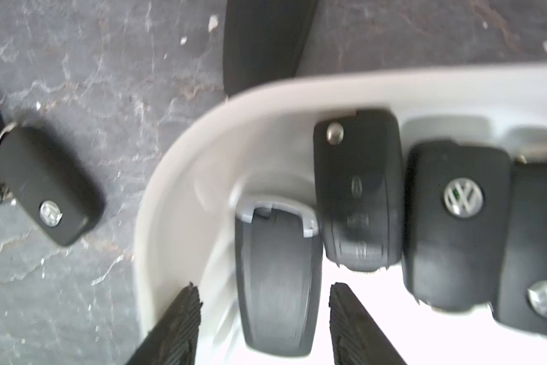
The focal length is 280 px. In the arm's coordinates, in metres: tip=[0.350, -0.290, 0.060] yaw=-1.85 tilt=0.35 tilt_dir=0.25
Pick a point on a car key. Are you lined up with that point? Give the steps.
Car key: at (275, 279)
Spot straight below the gripper: (274, 260)
Offset right in the image ≈ 0.001 m
Offset up in the image ≈ -0.009 m
Image right, in the arm's axes = (cos(yaw), sin(yaw)) = (cos(-1.85), sin(-1.85)) = (-0.276, -0.961)
Image up, in the arm's axes = (-sin(yaw), cos(yaw)) = (0.961, -0.276)
Move = offset right × image right + offset up × image up = 0.001 × (-0.276, -0.961) + (-0.009) × (0.961, -0.276) = (-0.009, 0.002) m
Goal = tip + move = (0.350, -0.290) + (-0.009, 0.002) = (0.341, -0.288) m
Distance to move = √((-0.009)² + 0.002²) = 0.009 m
Lined up (within 0.02 m)? 0.009 < 0.02, so yes
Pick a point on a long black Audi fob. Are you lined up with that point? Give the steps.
Long black Audi fob: at (275, 16)
Spot straight below the gripper: (274, 260)
Offset right in the image ≈ 0.000 m
Offset up in the image ≈ 0.093 m
Image right, in the arm's axes = (cos(yaw), sin(yaw)) = (cos(-1.85), sin(-1.85)) = (-0.276, -0.961)
Image up, in the arm's axes = (-sin(yaw), cos(yaw)) = (0.961, -0.276)
Move = offset right × image right + offset up × image up = 0.000 × (-0.276, -0.961) + 0.093 × (0.961, -0.276) = (0.089, -0.026) m
Goal = tip + move = (0.350, -0.290) + (0.089, -0.026) = (0.439, -0.316) m
Distance to move = √(0.089² + (-0.026)²) = 0.093 m
Lined up (within 0.02 m)? 0.093 ≥ 0.02, so no
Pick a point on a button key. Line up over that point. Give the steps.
Button key: at (356, 189)
Spot straight below the gripper: (274, 260)
Offset right in the image ≈ 0.032 m
Offset up in the image ≈ 0.032 m
Image right, in the arm's axes = (cos(yaw), sin(yaw)) = (cos(-1.85), sin(-1.85)) = (-0.276, -0.961)
Image up, in the arm's axes = (-sin(yaw), cos(yaw)) = (0.961, -0.276)
Move = offset right × image right + offset up × image up = 0.032 × (-0.276, -0.961) + 0.032 × (0.961, -0.276) = (0.022, -0.040) m
Goal = tip + move = (0.350, -0.290) + (0.022, -0.040) = (0.372, -0.330) m
Distance to move = √(0.022² + (-0.040)²) = 0.046 m
Lined up to begin with (within 0.02 m)? 0.046 ≥ 0.02, so no
